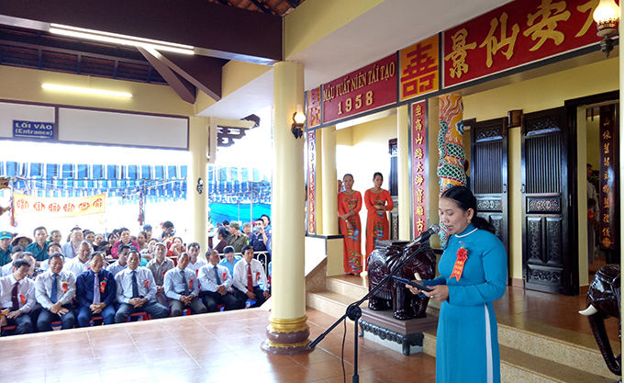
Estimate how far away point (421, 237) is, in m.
2.172
